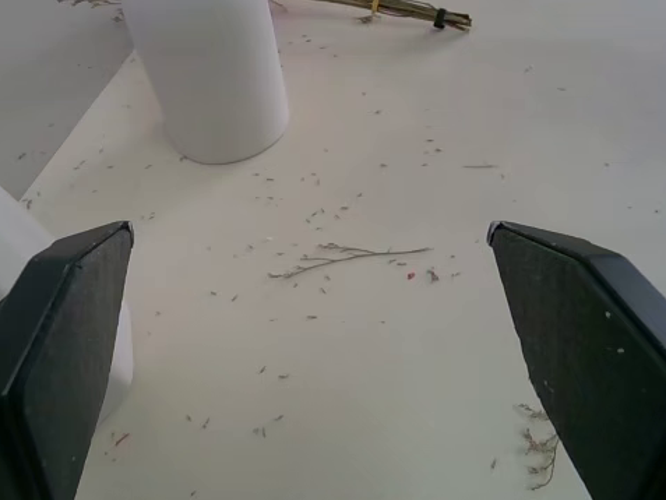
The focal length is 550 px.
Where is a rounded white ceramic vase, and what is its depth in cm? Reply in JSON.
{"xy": [194, 2], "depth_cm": 25.8}
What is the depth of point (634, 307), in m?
0.066
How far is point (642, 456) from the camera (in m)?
0.064
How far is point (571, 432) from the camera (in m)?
0.079
